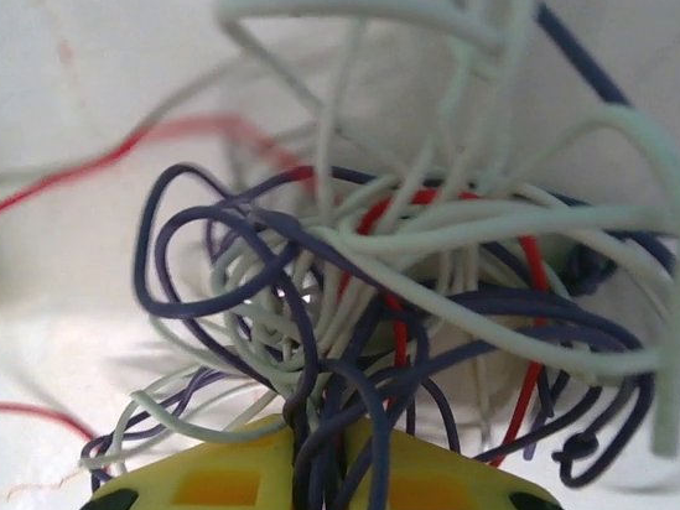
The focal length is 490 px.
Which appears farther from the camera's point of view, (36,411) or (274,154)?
(36,411)

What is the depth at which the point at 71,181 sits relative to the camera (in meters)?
0.098

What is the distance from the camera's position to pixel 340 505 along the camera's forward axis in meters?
0.065

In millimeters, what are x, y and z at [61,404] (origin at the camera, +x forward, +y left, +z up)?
(131, 78, -42)

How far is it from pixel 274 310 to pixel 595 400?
0.194 ft

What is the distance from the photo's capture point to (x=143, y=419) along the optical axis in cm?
11.7

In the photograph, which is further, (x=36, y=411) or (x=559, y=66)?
(x=36, y=411)

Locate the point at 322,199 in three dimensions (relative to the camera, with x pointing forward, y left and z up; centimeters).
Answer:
(8.3, 0.3, 0.9)

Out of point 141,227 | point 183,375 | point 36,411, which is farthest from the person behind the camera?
point 36,411

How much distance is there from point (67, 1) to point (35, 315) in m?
0.075

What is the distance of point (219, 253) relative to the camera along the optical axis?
0.321ft

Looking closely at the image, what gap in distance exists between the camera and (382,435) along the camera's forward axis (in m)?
0.064

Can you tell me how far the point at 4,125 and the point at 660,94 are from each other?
0.380 feet

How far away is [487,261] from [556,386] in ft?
0.089

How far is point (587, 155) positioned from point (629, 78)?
0.011 m

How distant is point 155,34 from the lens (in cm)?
8.1

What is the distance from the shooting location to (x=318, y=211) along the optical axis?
3.29 inches

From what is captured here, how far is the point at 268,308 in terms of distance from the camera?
0.090 metres

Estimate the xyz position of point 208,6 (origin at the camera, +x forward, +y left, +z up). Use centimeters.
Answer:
(7.7, 2.1, 4.0)

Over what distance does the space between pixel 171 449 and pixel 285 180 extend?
83mm

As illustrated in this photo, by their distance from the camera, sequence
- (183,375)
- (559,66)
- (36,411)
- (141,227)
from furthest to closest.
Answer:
(36,411), (183,375), (141,227), (559,66)

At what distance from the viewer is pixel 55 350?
0.122 meters
